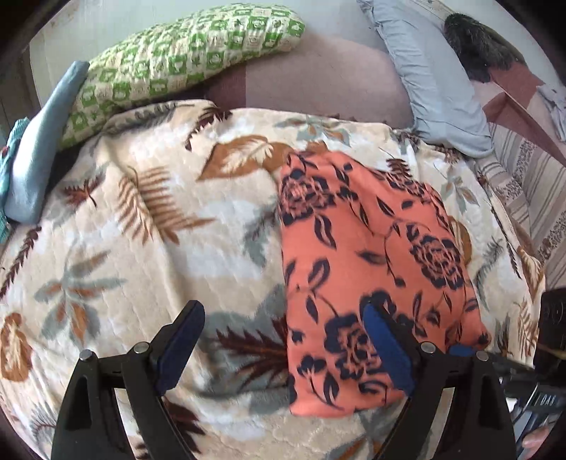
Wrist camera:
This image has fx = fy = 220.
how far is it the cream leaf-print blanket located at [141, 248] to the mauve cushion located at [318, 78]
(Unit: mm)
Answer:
495
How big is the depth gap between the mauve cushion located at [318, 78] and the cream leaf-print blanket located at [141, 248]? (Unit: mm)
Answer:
182
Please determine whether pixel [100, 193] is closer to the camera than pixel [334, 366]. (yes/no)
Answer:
No.
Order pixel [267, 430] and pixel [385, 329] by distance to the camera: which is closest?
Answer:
pixel [385, 329]
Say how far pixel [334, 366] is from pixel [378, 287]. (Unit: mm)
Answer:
74
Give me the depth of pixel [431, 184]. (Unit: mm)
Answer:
365
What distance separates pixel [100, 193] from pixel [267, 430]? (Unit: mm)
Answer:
372
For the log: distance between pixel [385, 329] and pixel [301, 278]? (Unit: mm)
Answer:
91
